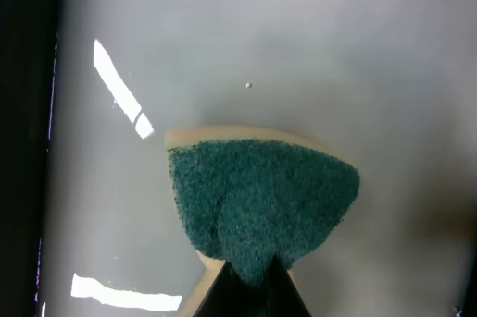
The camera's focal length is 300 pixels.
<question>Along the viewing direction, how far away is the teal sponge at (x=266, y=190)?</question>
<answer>around 92 millimetres</answer>
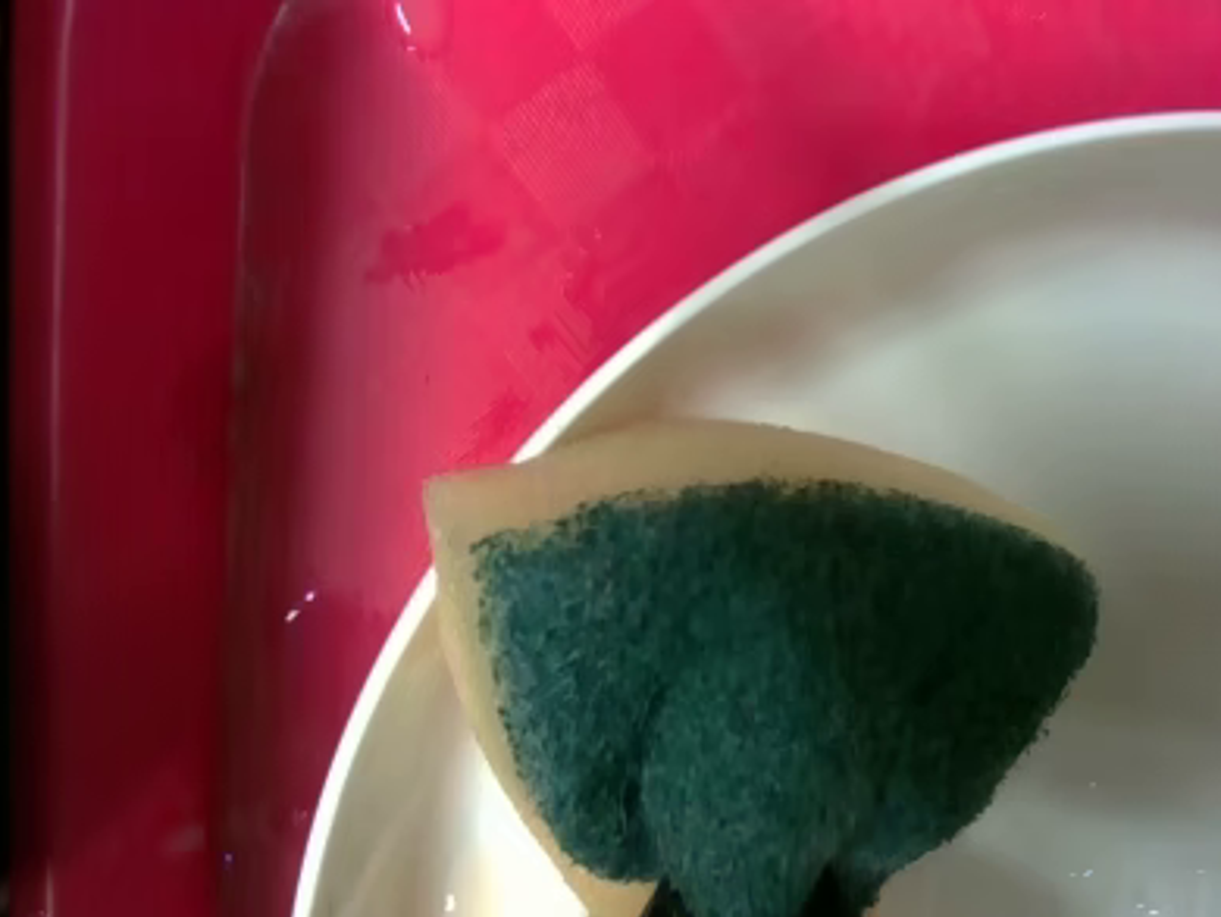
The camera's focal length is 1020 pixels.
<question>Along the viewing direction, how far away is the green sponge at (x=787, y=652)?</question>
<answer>around 85 millimetres</answer>
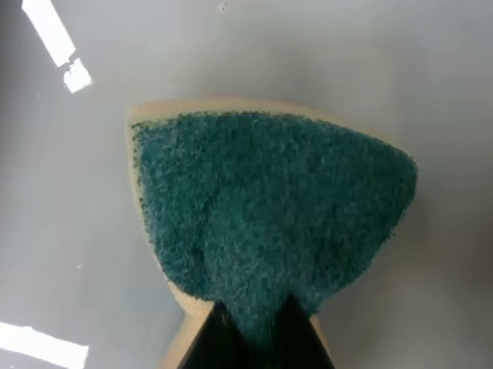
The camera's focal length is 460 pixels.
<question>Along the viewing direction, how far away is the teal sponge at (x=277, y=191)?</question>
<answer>around 93 millimetres</answer>
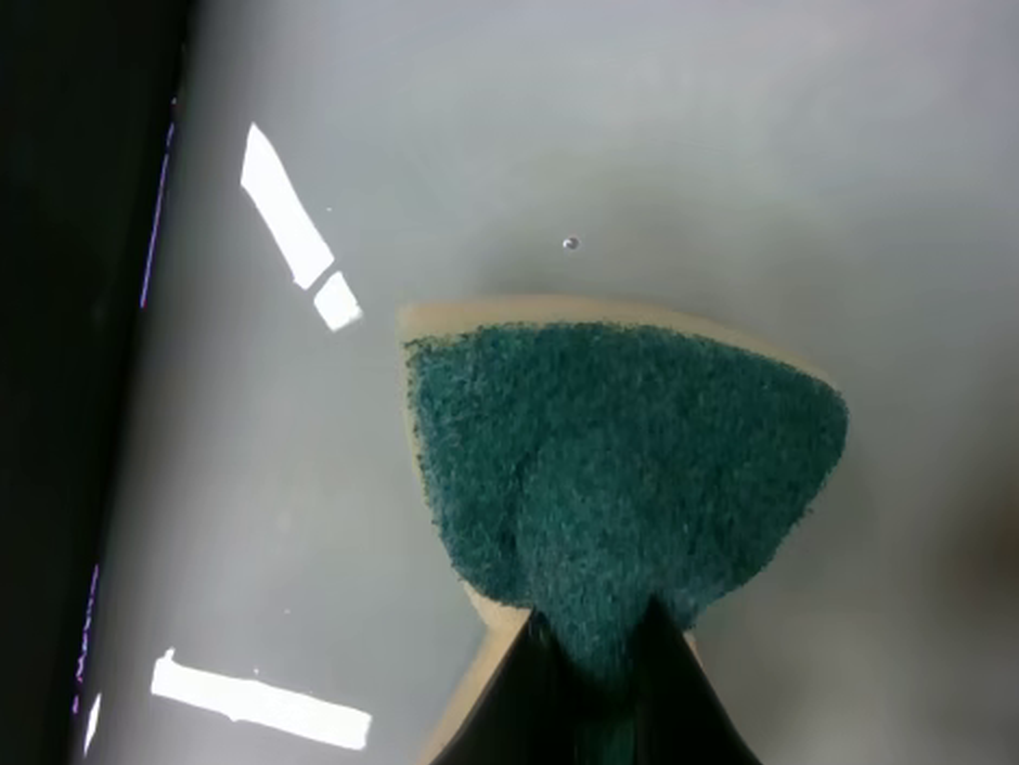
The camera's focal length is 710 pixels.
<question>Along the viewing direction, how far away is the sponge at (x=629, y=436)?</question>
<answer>around 93 millimetres</answer>
